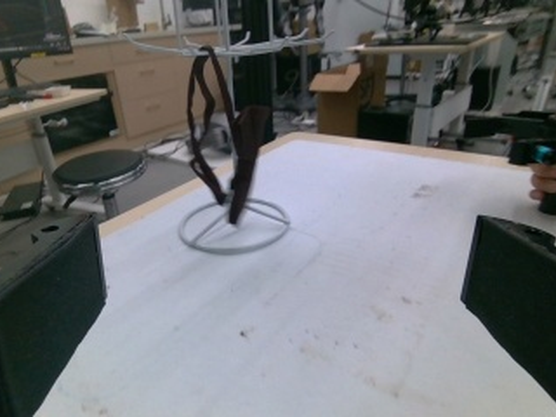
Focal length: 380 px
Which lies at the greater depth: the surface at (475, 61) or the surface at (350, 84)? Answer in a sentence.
It would be the surface at (475, 61).
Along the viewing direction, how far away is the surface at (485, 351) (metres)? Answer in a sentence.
I'd say 0.29 m.
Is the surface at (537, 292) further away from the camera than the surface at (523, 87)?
No
